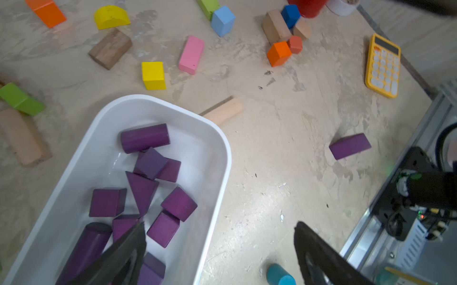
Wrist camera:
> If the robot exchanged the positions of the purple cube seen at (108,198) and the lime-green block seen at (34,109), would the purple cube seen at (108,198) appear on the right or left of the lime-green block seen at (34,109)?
Left.
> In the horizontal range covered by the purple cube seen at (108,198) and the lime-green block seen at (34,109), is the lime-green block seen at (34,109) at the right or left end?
Left.
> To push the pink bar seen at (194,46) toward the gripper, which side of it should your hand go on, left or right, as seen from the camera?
Left.
